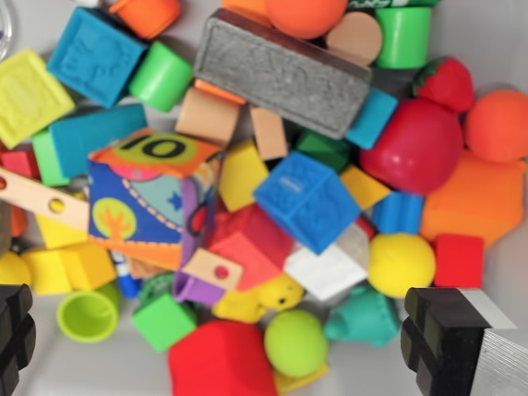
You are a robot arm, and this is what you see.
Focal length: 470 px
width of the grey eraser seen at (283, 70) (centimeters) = 6
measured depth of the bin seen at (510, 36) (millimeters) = 407
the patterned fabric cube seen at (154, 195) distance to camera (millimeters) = 324
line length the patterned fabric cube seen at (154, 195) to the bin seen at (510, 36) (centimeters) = 33
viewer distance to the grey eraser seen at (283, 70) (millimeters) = 341
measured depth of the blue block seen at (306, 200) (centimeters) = 35
